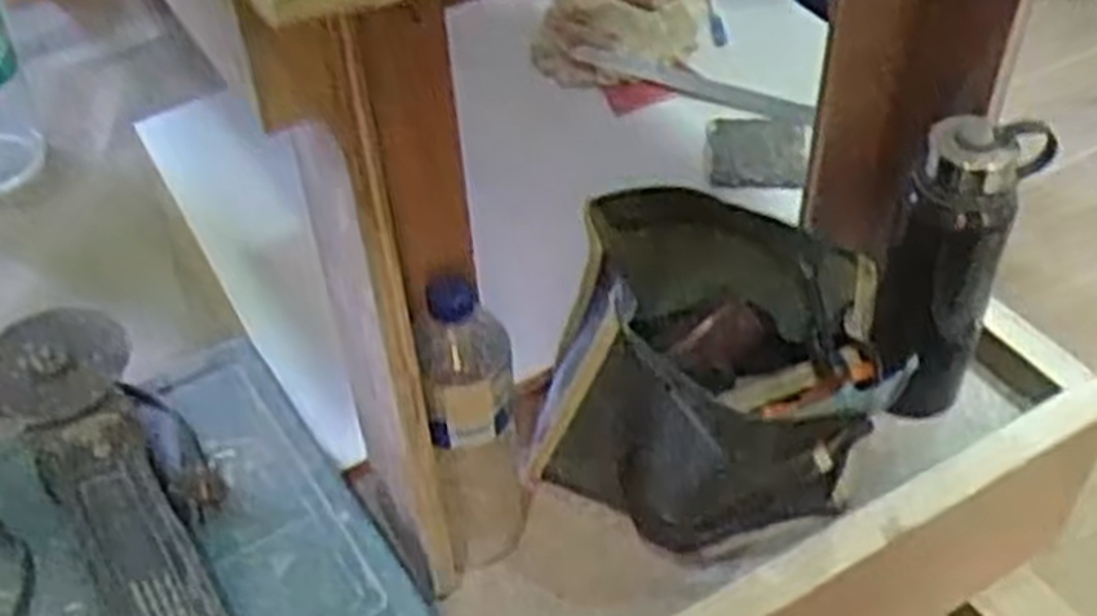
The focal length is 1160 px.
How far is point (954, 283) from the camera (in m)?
0.899
